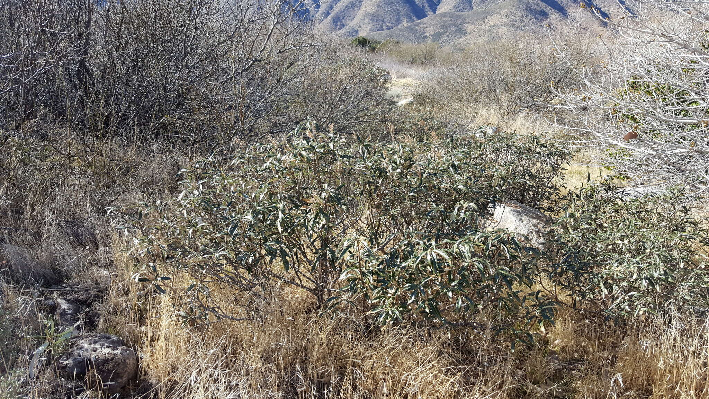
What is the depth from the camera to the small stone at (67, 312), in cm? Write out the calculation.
Opposite edges: (56, 310), (83, 310)
Real size across the line of sight ≈ 14.6 cm
Size in the image = 83 - 56 = 27 px
Focal length ≈ 450 px
Distance from the camera = focal length * real size / size in the image = 450 * 14.6 / 27 = 243.3 cm
